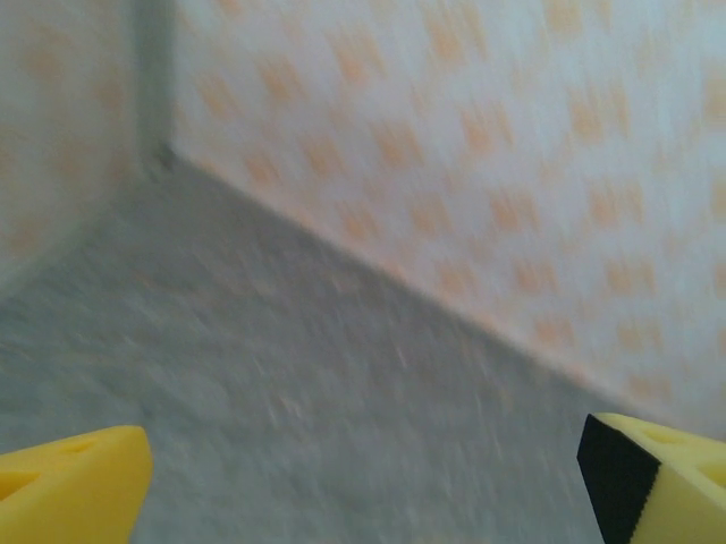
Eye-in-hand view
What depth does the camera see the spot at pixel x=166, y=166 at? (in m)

0.568 metres.

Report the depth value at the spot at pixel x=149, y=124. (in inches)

21.7 inches.

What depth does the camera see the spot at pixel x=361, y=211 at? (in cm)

55.2 centimetres.

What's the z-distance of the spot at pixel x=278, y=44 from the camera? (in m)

0.448 metres.

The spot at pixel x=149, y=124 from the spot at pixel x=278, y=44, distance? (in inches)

8.3 inches.

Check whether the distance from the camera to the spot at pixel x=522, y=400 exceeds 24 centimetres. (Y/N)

Y.

